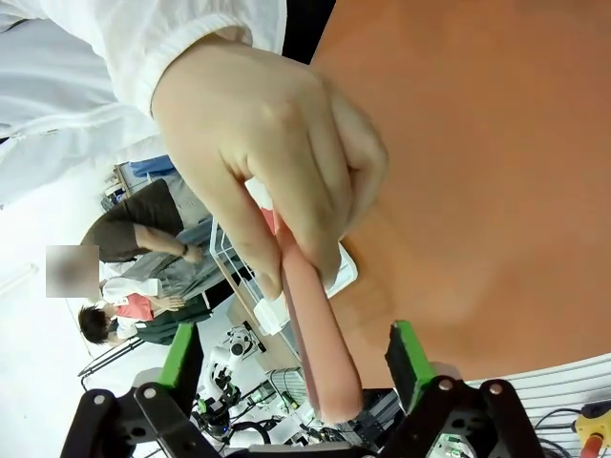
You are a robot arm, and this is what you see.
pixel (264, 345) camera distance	227 centimeters
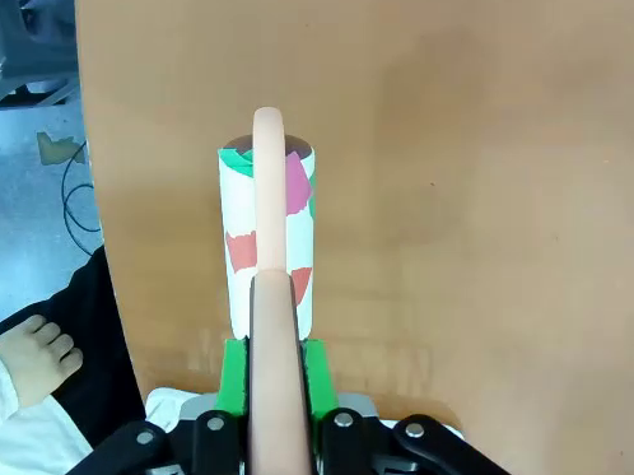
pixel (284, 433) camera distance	10 centimeters
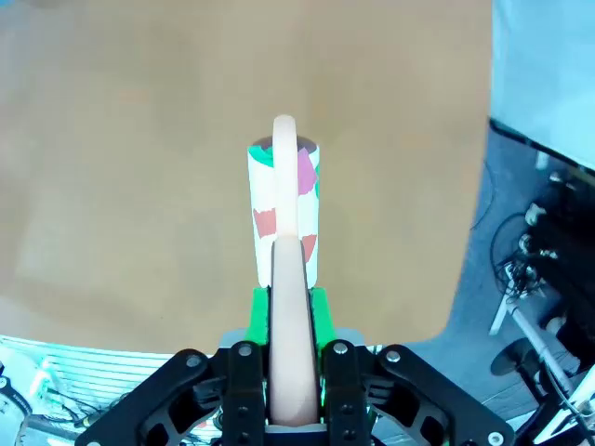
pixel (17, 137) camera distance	35 centimeters
